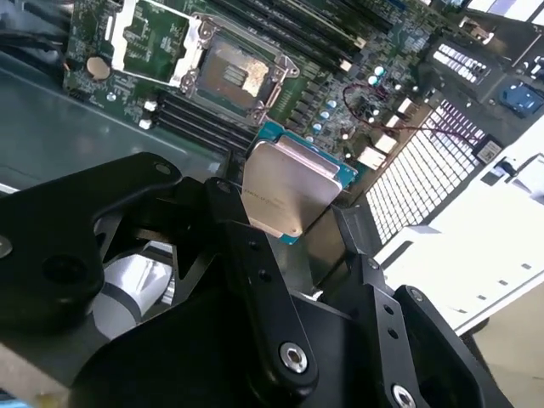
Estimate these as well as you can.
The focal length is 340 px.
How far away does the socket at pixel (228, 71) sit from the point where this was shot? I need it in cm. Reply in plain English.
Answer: In this image, the depth of the socket at pixel (228, 71) is roughly 30.4 cm.
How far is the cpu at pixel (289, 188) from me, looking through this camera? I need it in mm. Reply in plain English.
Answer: Relative to the camera, the cpu at pixel (289, 188) sits at a depth of 143 mm.
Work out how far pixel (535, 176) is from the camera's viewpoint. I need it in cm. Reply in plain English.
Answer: Pixel (535, 176) sits 37.1 cm from the camera.
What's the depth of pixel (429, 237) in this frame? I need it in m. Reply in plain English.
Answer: Pixel (429, 237) lies at roughly 0.239 m from the camera.
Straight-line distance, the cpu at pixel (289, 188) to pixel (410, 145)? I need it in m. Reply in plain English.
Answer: A straight line from the cpu at pixel (289, 188) to pixel (410, 145) would be 0.200 m long.
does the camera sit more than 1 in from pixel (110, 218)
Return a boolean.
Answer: true
